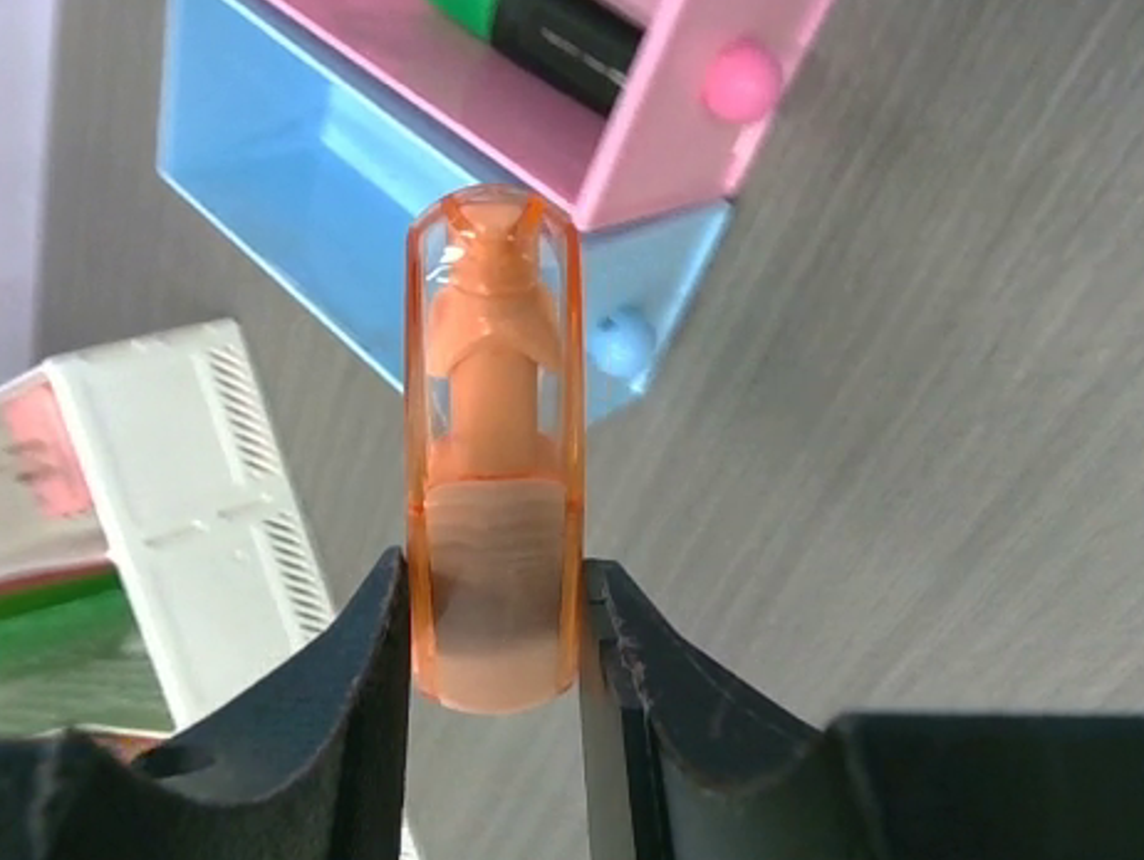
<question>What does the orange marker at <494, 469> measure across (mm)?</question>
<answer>24 mm</answer>
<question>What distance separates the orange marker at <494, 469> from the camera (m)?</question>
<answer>0.131 m</answer>
